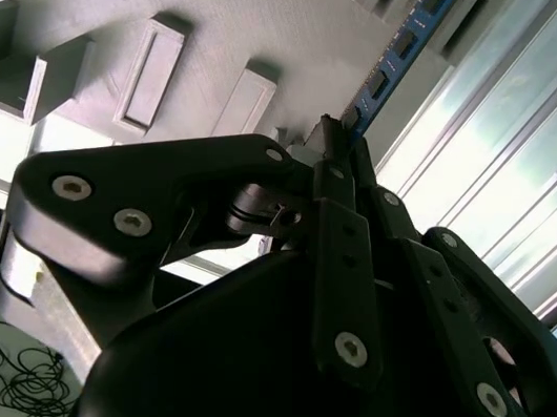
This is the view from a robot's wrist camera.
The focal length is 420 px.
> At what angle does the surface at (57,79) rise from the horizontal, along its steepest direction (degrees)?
88
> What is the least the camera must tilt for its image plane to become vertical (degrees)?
55
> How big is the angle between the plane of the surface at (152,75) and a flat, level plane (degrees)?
3
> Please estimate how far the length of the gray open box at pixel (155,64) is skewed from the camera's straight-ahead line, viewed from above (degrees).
28
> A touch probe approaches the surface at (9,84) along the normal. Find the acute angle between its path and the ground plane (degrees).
4
